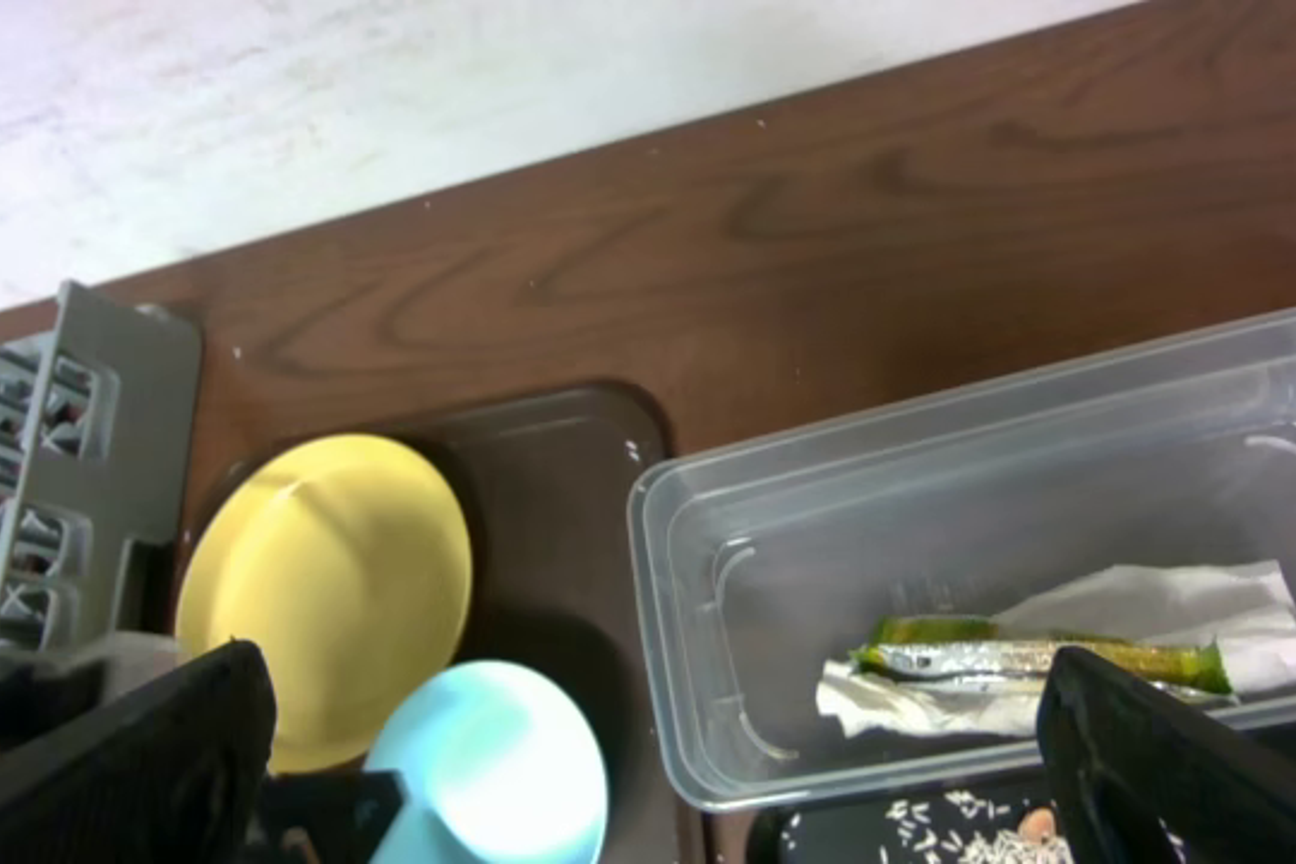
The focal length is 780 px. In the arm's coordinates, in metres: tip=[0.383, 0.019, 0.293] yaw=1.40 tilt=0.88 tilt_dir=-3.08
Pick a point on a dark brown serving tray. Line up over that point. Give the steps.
Dark brown serving tray: pixel (538, 457)
Going straight down, the gripper lands at: (814, 761)
Gap right in the image ≈ -0.145 m
Gap up in the image ≈ 0.162 m
Image right, in the arm's axes = (cos(yaw), sin(yaw)) = (cos(1.40), sin(1.40)) = (0.170, 0.985)
Image up, in the arm's axes = (-sin(yaw), cos(yaw)) = (-0.985, 0.170)
Move = gap right × image right + gap up × image up = -0.145 × (0.170, 0.985) + 0.162 × (-0.985, 0.170) = (-0.184, -0.115) m
New position = tip + move = (0.383, 0.019) + (-0.184, -0.115) = (0.199, -0.096) m
Distance to move = √((-0.184)² + (-0.115)²) = 0.217 m
Already lined up (within 0.02 m)? 0.217 ≥ 0.02, so no
